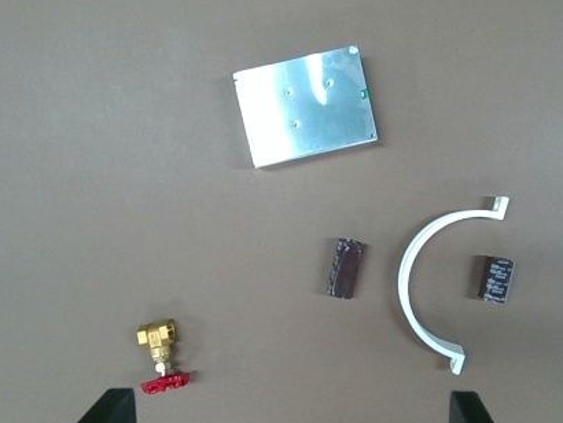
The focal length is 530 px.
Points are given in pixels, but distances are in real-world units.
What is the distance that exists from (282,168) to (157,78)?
0.547ft

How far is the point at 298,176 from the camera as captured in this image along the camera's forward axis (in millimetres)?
588

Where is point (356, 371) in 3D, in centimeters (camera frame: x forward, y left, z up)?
(59.7, -8.5, -18.2)

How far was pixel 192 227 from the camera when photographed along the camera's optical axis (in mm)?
601

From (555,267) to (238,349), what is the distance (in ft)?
1.21

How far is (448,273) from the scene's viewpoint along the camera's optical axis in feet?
1.91

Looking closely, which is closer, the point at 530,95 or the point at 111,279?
the point at 530,95

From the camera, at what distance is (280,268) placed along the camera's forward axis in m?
0.60

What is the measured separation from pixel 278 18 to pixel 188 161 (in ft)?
0.60

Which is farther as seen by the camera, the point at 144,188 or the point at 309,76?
the point at 144,188

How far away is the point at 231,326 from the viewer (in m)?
0.60

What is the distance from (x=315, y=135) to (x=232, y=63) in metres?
0.13

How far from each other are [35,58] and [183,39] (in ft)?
0.54

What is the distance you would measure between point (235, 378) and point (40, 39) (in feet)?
1.41

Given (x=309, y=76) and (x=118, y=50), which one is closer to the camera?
(x=309, y=76)

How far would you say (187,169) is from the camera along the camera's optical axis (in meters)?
0.60

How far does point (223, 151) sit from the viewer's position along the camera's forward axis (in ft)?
1.95

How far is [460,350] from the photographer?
0.57m

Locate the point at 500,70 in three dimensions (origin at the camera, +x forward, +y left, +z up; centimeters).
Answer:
(56.5, -24.0, 15.4)

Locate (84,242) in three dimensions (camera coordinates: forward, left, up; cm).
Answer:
(61.0, 21.8, -3.5)

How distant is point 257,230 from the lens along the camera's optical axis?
0.60m
